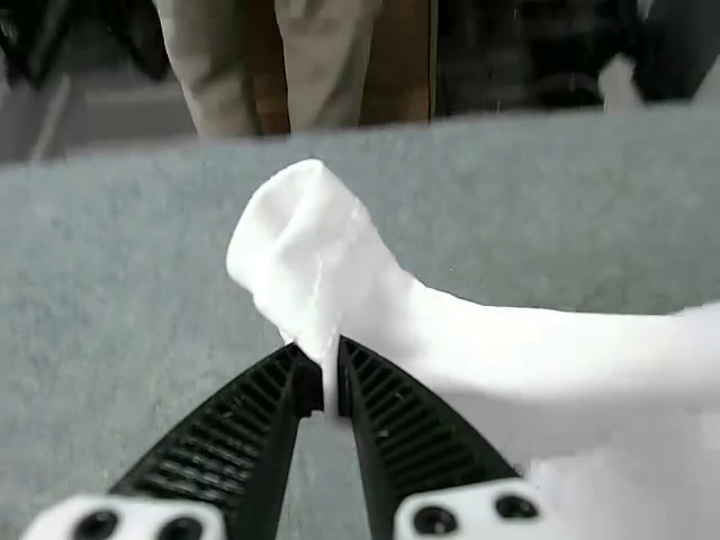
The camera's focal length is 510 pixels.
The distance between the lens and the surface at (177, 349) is 45.4 centimetres.
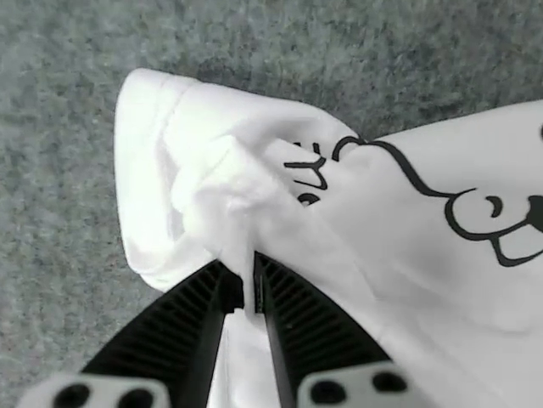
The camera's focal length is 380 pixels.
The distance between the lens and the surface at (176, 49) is 11.8 centimetres.
